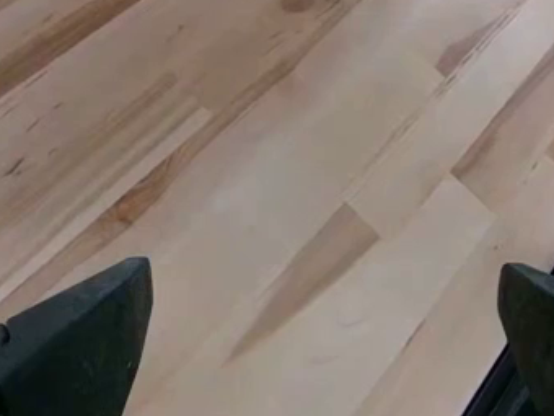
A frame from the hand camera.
<question>Roughly how much farther back than the spot at pixel [30, 46] is the spot at pixel [522, 48]?
Options: 9.1 centimetres | 13.0 centimetres</question>
<answer>9.1 centimetres</answer>
<question>Checking: how far is the spot at pixel [253, 201] from my camera right now?
Options: 45.5 centimetres | 31.4 centimetres | 66.1 centimetres | 95.9 centimetres</question>
<answer>31.4 centimetres</answer>
<question>Tell me how far it is between the spot at pixel [253, 201] and the spot at pixel [261, 108].
Options: 21.4 centimetres | 14.1 centimetres | 9.3 centimetres | 6.2 centimetres</question>
<answer>6.2 centimetres</answer>
<question>The spot at pixel [204, 384] is how far from the camera?
Options: 27.9 centimetres | 39.8 centimetres</question>
<answer>27.9 centimetres</answer>
<question>Nearer to camera: the spot at pixel [261, 108], or the spot at pixel [240, 364]?
Options: the spot at pixel [240, 364] | the spot at pixel [261, 108]</question>
<answer>the spot at pixel [240, 364]</answer>
<question>Kindly provide the distance between the spot at pixel [204, 384] and the spot at pixel [240, 364].
Options: 3.4 centimetres | 2.1 centimetres</question>
<answer>2.1 centimetres</answer>
<question>Please give distance of the spot at pixel [30, 46] from the spot at pixel [522, 48].
Options: 34.7 centimetres | 16.0 centimetres</question>
<answer>34.7 centimetres</answer>
<question>Where along the depth axis is the spot at pixel [131, 123], counting from the camera?
Options: 87.7 centimetres | 30.9 centimetres | 147.7 centimetres | 52.1 centimetres</question>
<answer>30.9 centimetres</answer>
